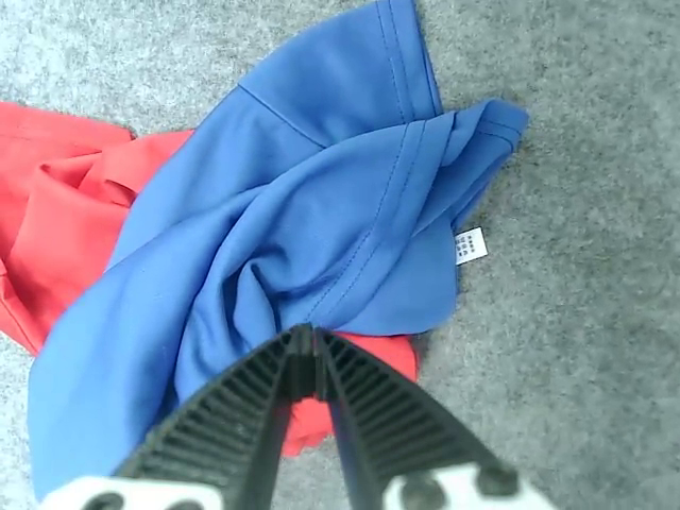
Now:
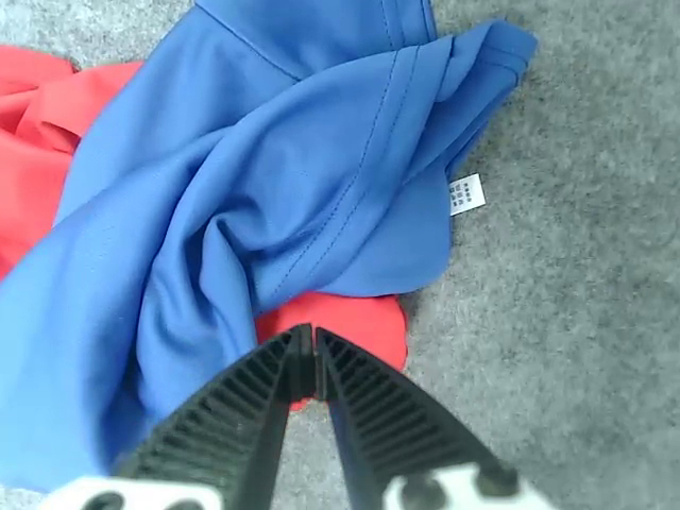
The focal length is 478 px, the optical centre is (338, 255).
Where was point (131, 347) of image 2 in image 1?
[170, 375]
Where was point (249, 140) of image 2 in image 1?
[280, 197]
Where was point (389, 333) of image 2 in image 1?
[400, 369]
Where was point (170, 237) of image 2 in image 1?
[210, 278]
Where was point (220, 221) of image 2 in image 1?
[253, 265]
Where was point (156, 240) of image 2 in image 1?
[199, 280]
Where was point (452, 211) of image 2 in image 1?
[457, 261]
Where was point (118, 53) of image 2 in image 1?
[170, 123]
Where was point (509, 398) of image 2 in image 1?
[516, 440]
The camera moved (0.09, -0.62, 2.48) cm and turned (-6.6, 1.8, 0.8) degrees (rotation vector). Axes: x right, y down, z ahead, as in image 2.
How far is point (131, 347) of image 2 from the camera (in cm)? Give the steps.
Match in image 1: (170, 375)
Lens distortion: small
Without the rotation = (170, 375) rotated by (6.6, -1.8, -0.8) degrees = (158, 321)
Parallax in x = 158 - 131 = 27 px
Pixels from centre = 158 - 338 = -180 px
Depth = (focal length · move right - pixels from centre · move ahead) / parallax = (478 · 0.09 - (-180) · 2.48) / 27 = (43.02 - (-446.4)) / 27 = 489.42 / 27 = 18.1 cm
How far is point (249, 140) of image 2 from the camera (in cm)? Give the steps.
Match in image 1: (280, 197)
Lens distortion: small
Without the rotation = (280, 197) rotated by (6.6, -1.8, -0.8) degrees = (262, 141)
Parallax in x = 262 - 249 = 13 px
Pixels from centre = 262 - 338 = -76 px
Depth = (focal length · move right - pixels from centre · move ahead) / parallax = (478 · 0.09 - (-76) · 2.48) / 13 = (43.02 - (-188.48)) / 13 = 231.5 / 13 = 17.8 cm
